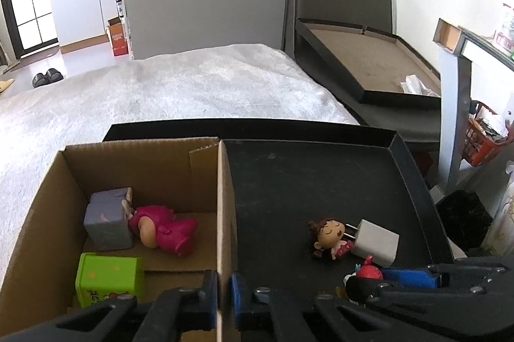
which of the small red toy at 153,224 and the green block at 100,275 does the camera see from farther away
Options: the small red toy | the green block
the small red toy
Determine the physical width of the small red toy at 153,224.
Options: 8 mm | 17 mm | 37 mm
37 mm
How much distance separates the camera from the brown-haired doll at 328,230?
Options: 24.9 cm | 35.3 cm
24.9 cm
